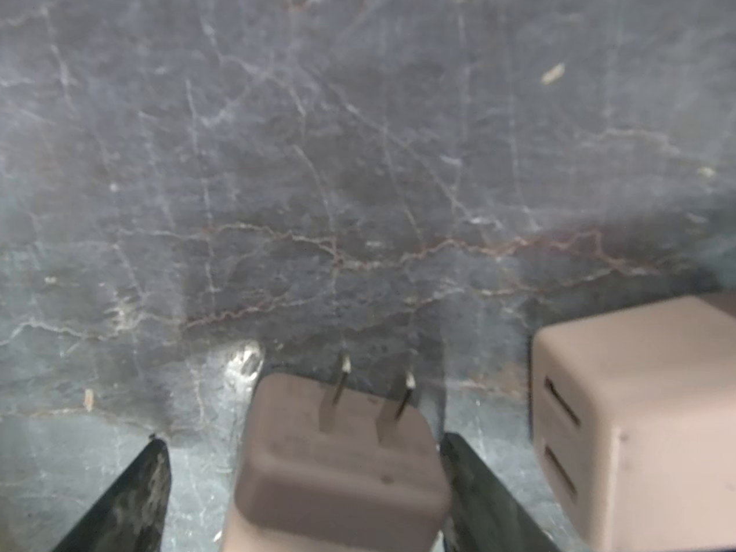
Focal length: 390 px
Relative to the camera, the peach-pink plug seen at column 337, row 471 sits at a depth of 7.4 cm.
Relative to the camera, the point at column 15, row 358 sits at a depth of 7.8 cm.
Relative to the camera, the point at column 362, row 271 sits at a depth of 8.4 cm.
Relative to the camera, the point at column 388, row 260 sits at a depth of 8.4 cm.
